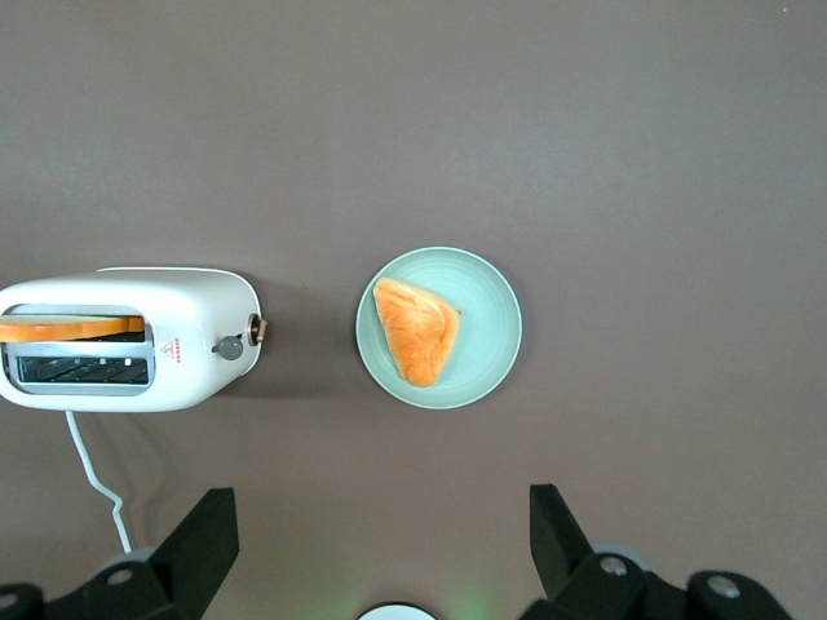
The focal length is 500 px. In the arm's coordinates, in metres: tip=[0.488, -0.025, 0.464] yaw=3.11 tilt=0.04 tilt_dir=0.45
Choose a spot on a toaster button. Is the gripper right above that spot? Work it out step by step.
Toaster button: at (229, 348)
Going straight down, the gripper lands at: (426, 302)
Offset right in the picture ≈ -0.192 m
Offset up in the picture ≈ -0.030 m
Picture right, in the arm's axes = (cos(yaw), sin(yaw)) = (cos(3.11), sin(3.11)) = (-1.000, 0.032)
Picture up, in the arm's axes = (-sin(yaw), cos(yaw)) = (-0.032, -1.000)
Move = offset right × picture right + offset up × picture up = -0.192 × (-1.000, 0.032) + (-0.030) × (-0.032, -1.000) = (0.193, 0.024) m
Target = tip + move = (0.488, -0.025) + (0.193, 0.024) = (0.681, -0.001) m
Length of the move = √(0.193² + 0.024²) = 0.194 m
Lined up (within 0.02 m)? 0.194 ≥ 0.02, so no
